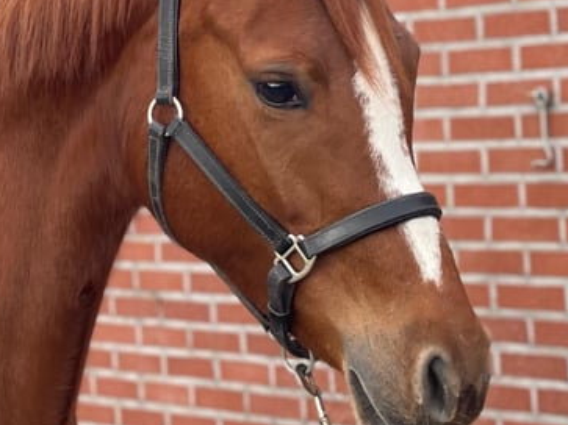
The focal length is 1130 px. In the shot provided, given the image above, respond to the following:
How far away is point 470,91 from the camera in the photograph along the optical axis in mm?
2936

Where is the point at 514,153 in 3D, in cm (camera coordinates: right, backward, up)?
(58, -288, 15)

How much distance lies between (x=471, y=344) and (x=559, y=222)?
1316 mm

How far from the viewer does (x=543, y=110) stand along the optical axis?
110 inches

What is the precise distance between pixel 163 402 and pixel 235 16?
216 centimetres

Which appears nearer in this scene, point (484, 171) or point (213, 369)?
point (484, 171)

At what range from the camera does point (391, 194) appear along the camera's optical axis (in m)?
1.59

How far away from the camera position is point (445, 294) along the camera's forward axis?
1.58 m

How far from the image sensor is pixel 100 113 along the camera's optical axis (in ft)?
5.81

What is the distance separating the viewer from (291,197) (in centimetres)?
163

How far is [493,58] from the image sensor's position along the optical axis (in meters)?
2.89

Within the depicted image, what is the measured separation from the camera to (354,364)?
1.63 m

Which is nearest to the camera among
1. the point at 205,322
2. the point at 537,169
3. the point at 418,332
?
the point at 418,332

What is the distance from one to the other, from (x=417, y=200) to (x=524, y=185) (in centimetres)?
134

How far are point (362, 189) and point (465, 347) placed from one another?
26cm

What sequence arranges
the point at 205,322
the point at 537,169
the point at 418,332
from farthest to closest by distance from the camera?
the point at 205,322
the point at 537,169
the point at 418,332

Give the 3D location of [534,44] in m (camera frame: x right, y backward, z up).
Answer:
(0.62, -2.81, 0.42)

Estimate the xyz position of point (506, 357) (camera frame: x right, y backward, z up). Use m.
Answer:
(0.57, -2.94, -0.37)

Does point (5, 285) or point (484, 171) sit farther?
point (484, 171)

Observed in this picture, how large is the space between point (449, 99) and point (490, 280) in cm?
48

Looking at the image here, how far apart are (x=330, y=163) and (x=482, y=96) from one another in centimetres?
140

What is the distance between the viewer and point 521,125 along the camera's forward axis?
2854 millimetres
